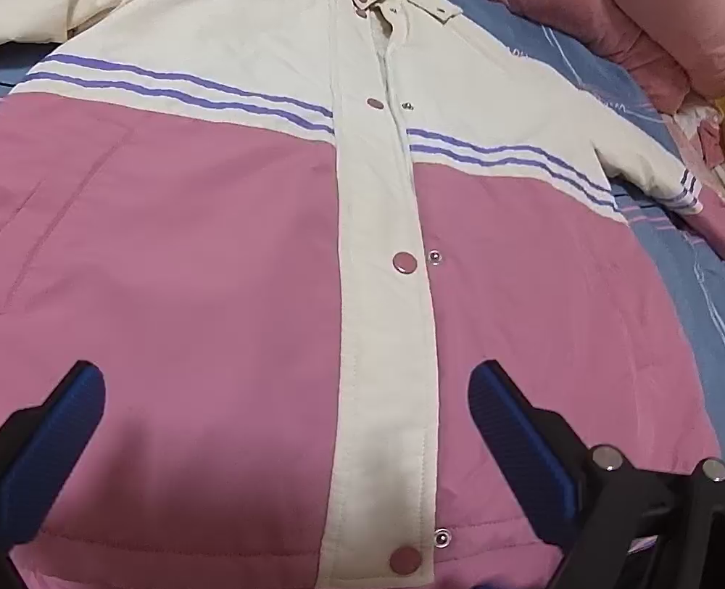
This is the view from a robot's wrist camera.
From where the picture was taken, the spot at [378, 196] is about 11 inches away.
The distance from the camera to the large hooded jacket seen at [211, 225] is 8 inches.
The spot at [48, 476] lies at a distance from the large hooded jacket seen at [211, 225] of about 6 inches.
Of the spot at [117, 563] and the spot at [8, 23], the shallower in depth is the spot at [117, 563].
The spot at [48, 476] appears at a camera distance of 3 inches.
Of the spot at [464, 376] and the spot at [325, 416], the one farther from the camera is the spot at [464, 376].
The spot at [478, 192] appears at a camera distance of 13 inches.
